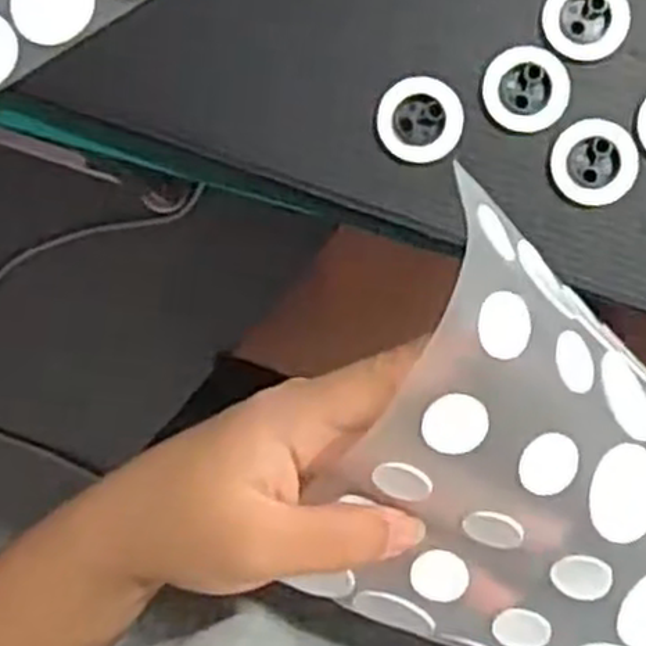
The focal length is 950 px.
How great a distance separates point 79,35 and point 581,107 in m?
0.173

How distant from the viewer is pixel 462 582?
30.2cm

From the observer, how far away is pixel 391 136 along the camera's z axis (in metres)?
0.317

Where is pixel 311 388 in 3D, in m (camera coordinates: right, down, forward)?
(-0.003, 0.019, 0.276)

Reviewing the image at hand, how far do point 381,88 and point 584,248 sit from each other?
0.086 m

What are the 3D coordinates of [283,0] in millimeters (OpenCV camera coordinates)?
(-13, -110, 318)

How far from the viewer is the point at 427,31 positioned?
1.039 feet

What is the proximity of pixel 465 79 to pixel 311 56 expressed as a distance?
52 mm

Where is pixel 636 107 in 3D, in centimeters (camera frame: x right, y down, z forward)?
(10.5, -7.3, 31.5)

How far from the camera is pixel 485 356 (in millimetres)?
253

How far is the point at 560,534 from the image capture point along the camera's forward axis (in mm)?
281

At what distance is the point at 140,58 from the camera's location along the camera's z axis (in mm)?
320

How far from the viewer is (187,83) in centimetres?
31.6

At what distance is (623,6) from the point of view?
314 mm

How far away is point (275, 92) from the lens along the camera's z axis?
0.314 m
